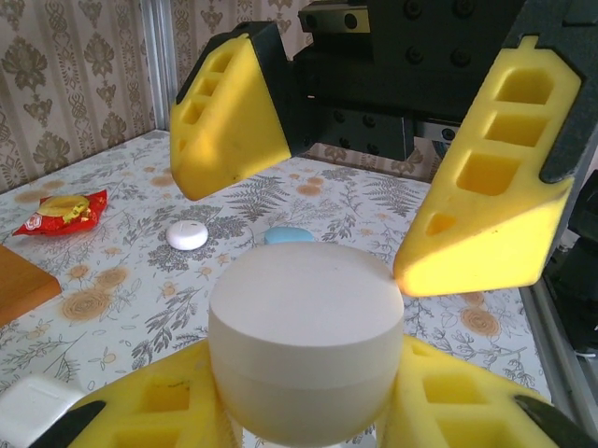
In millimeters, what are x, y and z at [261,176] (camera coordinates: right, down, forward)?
(-72, -84, 639)

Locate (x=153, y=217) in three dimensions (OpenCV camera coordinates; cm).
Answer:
(-20.4, -0.9, 49.9)

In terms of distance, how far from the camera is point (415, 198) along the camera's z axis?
0.618m

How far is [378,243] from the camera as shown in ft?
1.617

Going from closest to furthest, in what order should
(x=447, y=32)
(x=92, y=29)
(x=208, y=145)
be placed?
(x=447, y=32), (x=208, y=145), (x=92, y=29)

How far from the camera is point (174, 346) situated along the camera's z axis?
1.057 feet

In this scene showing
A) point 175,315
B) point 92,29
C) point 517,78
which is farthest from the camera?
point 92,29

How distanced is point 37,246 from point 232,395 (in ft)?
1.535

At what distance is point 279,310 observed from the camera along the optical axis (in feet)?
0.213

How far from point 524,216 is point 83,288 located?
40.9 cm

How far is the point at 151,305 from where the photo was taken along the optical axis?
0.361 metres

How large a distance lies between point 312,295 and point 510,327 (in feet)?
1.265

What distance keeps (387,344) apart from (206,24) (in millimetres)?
808

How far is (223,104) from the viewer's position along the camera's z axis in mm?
137

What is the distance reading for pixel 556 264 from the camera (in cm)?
44.1

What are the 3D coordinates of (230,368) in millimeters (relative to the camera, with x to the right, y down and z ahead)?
(-12, 24, 62)

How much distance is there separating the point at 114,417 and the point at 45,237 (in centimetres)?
47.5

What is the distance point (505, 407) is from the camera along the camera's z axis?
58 millimetres

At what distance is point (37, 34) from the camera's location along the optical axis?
53.5 centimetres

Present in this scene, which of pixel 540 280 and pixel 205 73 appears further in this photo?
pixel 540 280

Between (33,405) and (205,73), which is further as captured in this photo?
(33,405)

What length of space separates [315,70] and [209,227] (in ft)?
1.182

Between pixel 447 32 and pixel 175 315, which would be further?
pixel 175 315
